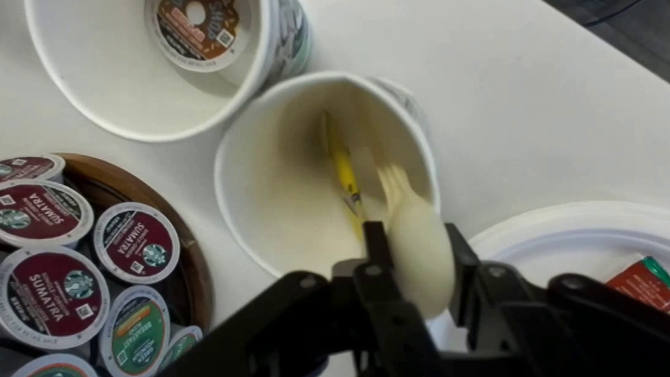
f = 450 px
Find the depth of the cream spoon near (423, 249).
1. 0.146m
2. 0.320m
1
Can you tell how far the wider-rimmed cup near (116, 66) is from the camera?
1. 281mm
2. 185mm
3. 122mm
2
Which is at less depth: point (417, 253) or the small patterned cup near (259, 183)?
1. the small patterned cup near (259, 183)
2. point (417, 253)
2
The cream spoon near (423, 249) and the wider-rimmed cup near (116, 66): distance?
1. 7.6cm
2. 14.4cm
2
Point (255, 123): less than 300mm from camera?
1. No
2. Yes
2
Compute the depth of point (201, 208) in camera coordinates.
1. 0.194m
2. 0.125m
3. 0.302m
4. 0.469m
3
